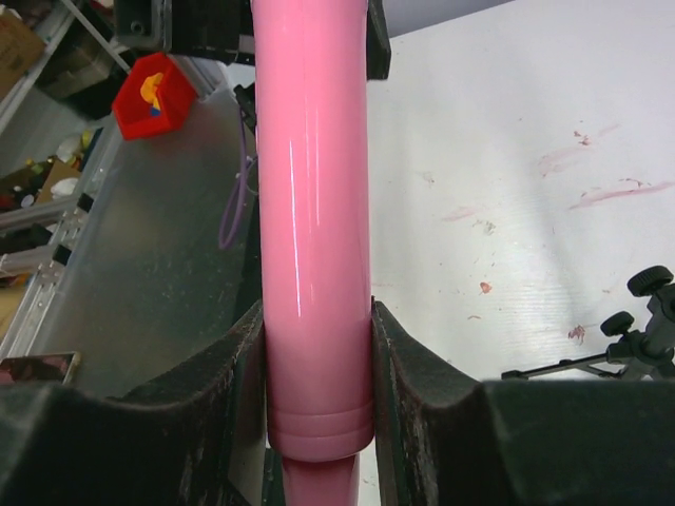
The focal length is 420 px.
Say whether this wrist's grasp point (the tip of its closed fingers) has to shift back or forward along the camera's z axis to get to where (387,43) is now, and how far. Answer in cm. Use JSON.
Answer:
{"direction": "forward", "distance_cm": 3.7}

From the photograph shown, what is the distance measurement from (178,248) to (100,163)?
375 mm

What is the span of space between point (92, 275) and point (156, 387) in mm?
718

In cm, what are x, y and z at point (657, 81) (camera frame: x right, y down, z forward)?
(36.5, -20.0, 47.1)

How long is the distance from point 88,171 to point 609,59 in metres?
0.933

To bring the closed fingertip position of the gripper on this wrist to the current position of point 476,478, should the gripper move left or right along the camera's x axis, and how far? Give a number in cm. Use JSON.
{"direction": "right", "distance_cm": 2.0}

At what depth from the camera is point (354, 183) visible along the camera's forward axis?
0.115 meters

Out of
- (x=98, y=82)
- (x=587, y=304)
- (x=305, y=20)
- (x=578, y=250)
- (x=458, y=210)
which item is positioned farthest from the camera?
(x=98, y=82)

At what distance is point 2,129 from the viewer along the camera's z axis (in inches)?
69.72

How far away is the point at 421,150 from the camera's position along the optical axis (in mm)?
553

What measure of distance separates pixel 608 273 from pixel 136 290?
61.2 cm

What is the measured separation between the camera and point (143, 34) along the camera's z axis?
0.198m

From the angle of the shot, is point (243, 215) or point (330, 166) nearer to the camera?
point (330, 166)

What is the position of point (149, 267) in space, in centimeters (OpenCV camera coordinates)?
(-29.7, 1.9, 64.1)

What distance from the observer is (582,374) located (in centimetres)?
35.6

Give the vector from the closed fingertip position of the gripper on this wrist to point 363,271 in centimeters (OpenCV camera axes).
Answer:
(1.3, -1.5, -3.1)

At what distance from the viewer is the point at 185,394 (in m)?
0.071

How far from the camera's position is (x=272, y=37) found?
0.112 metres

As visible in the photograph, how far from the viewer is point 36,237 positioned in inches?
32.08

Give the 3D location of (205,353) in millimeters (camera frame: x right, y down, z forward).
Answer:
(-31, 23, 96)

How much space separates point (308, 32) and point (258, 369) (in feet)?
0.297

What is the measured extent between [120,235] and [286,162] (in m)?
0.701

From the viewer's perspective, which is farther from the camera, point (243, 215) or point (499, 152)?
point (243, 215)

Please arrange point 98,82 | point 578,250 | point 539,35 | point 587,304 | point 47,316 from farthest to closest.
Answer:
point 98,82 → point 47,316 → point 539,35 → point 578,250 → point 587,304

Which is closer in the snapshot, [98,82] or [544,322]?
[544,322]

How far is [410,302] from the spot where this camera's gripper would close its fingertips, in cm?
31.4

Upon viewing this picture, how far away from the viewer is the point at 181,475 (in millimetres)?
60
